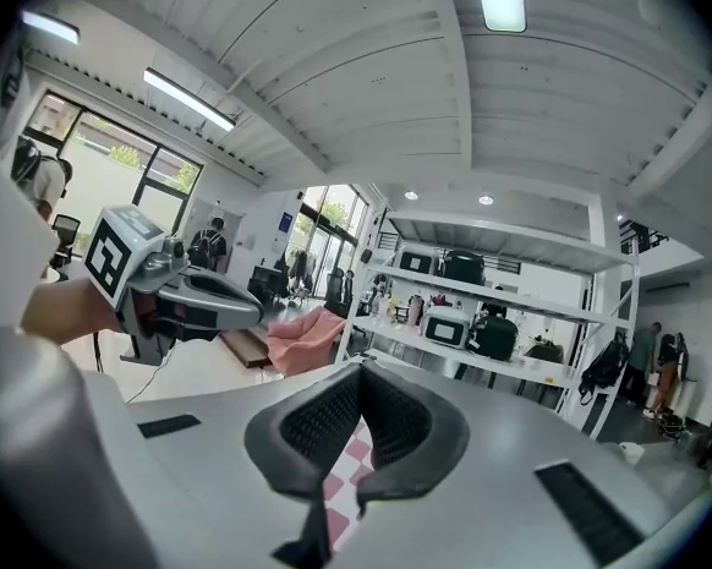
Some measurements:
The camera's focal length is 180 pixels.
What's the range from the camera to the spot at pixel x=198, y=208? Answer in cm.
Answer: 230.9
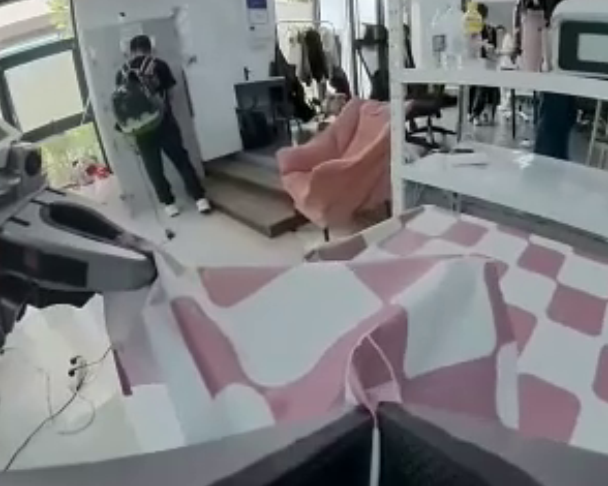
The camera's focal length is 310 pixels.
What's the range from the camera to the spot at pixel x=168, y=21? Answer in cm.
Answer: 282.9
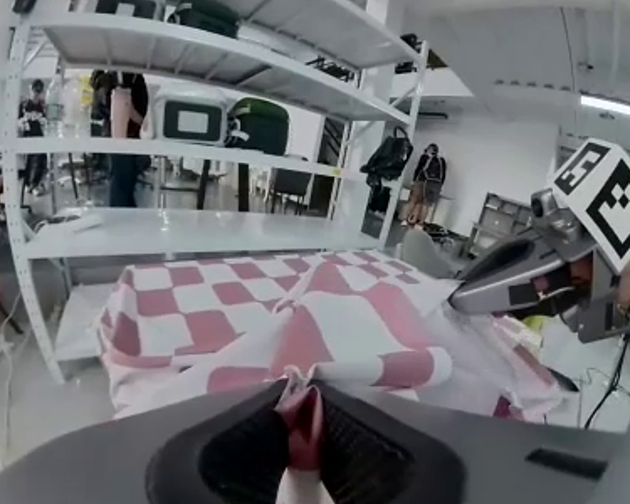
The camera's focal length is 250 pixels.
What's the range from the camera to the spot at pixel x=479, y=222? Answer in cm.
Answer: 428.3
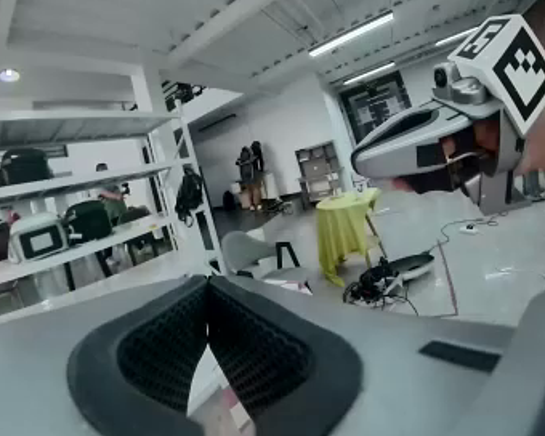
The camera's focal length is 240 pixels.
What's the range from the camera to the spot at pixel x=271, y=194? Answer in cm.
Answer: 552.1
